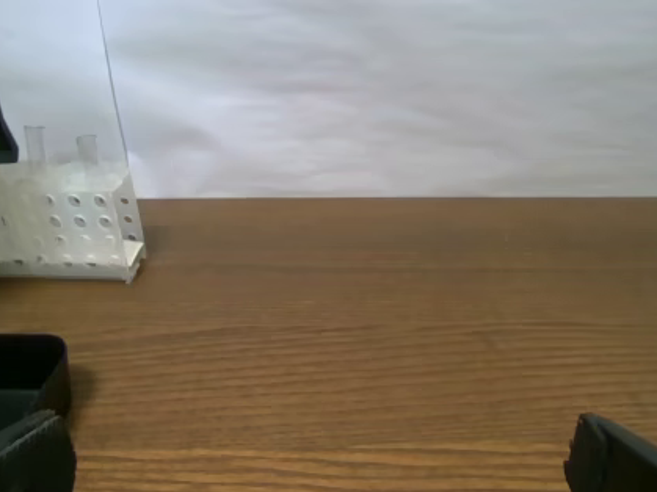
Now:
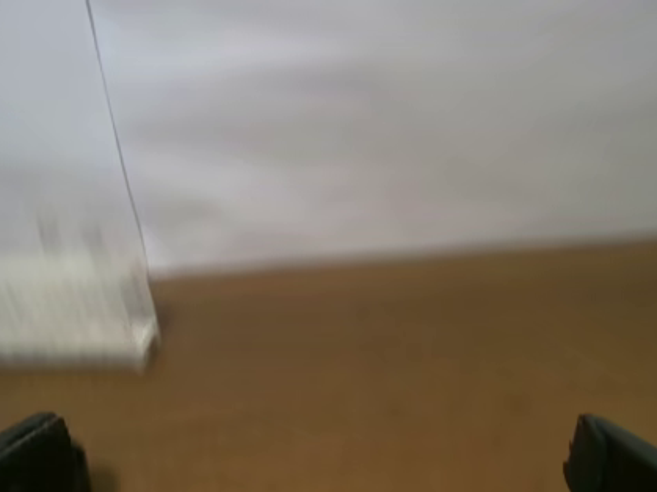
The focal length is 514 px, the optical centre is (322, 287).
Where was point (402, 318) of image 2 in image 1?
[383, 253]
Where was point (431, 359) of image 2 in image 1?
[409, 291]
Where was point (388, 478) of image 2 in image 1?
[358, 392]
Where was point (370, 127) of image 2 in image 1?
[366, 61]
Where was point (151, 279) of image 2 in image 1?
[138, 200]
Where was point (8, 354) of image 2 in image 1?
out of view
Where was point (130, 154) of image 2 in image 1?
[119, 70]
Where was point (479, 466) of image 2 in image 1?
[446, 386]
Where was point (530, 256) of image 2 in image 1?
[514, 205]
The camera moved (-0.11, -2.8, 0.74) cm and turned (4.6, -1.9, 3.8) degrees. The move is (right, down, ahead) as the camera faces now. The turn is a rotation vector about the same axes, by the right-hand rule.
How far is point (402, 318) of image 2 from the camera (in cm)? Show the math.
In image 1: (383, 253)
Lens distortion: small
Without the rotation = (383, 253) rotated by (-4.6, 1.9, -3.8) degrees = (399, 290)
Disparity in y = 290 - 318 = -28 px
Pixels from centre = 290 - 287 = 3 px
Depth = (focal length * move down - pixels from centre * move ahead) / disparity = (514 * (-2.8) - 3 * 0.74) / (-28) = (-1439.2 - 2.22) / (-28) = -1441.42 / (-28) = 51.5 cm
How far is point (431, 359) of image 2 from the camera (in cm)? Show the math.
In image 1: (409, 291)
Lens distortion: small
Without the rotation = (409, 291) rotated by (-4.6, 1.9, -3.8) degrees = (428, 326)
Disparity in y = 326 - 359 = -33 px
Pixels from centre = 326 - 287 = 39 px
Depth = (focal length * move down - pixels from centre * move ahead) / disparity = (514 * (-2.8) - 39 * 0.74) / (-33) = (-1439.2 - 28.86) / (-33) = -1468.06 / (-33) = 44.5 cm
